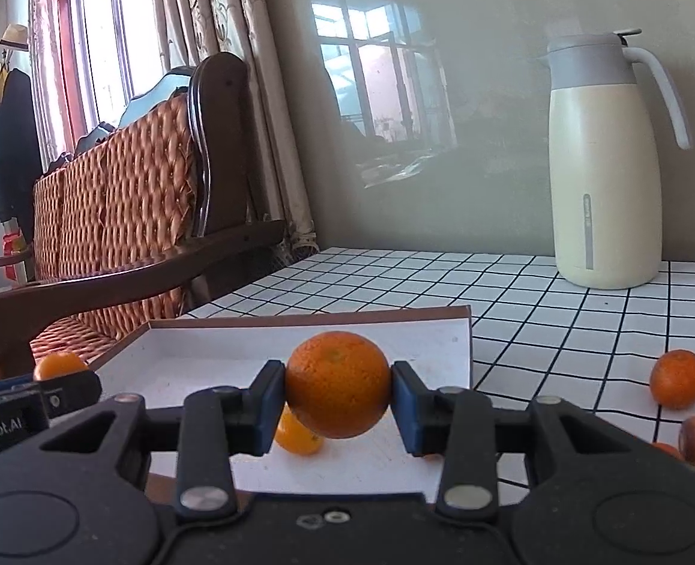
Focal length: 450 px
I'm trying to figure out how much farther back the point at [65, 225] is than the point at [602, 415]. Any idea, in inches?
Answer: 42.0 inches
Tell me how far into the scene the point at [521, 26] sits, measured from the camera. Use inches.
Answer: 19.7 inches
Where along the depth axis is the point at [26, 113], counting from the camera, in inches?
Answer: 68.9 inches
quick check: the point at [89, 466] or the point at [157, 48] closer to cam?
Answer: the point at [89, 466]
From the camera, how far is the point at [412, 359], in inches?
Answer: 14.9 inches
